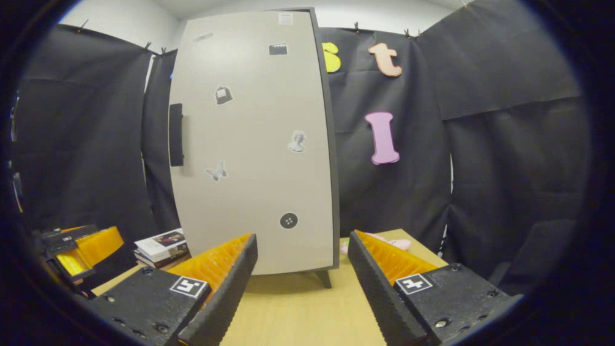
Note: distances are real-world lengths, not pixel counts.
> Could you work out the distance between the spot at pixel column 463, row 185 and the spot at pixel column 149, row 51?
roughly 229.8 centimetres
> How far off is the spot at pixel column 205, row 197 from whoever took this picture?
roughly 36.7 centimetres
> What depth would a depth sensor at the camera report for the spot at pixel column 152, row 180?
roughly 93.5 centimetres
